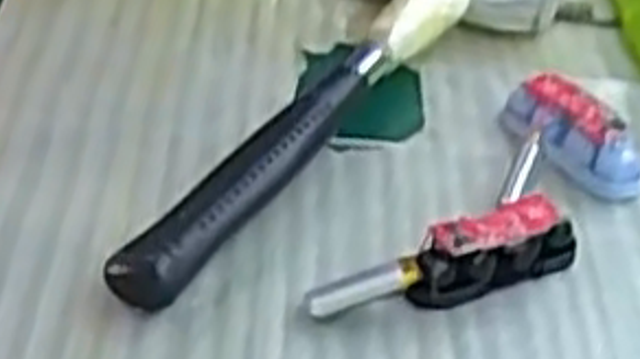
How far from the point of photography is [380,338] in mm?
393

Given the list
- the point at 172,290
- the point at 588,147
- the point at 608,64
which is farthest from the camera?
the point at 608,64

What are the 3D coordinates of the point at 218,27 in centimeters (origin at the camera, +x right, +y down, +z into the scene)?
(-4.0, -5.9, 52.6)

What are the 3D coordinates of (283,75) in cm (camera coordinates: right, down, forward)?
(-1.4, -3.9, 50.3)

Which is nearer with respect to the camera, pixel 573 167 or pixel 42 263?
pixel 42 263

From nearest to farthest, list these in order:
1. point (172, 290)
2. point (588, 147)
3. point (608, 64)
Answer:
point (172, 290) < point (588, 147) < point (608, 64)

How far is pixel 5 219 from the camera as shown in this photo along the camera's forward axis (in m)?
0.42

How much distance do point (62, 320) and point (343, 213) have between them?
99 mm

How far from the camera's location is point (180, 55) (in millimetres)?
508

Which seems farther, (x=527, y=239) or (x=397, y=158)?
(x=397, y=158)

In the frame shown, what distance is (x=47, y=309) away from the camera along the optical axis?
0.39 m

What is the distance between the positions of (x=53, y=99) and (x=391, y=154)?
0.402 ft

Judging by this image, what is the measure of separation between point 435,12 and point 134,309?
177 mm

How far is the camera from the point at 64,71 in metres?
0.50

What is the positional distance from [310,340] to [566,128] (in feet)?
0.44

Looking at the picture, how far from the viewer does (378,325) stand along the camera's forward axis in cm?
39.6

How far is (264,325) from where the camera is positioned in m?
0.39

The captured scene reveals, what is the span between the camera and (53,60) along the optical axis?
0.51 m

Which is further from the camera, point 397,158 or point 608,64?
point 608,64

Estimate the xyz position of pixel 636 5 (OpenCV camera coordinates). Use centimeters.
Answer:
(12.5, -6.9, 54.3)

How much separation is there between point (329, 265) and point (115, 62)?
0.474 feet

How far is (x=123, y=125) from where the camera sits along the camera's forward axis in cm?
46.8

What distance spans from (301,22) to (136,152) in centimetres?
12.3
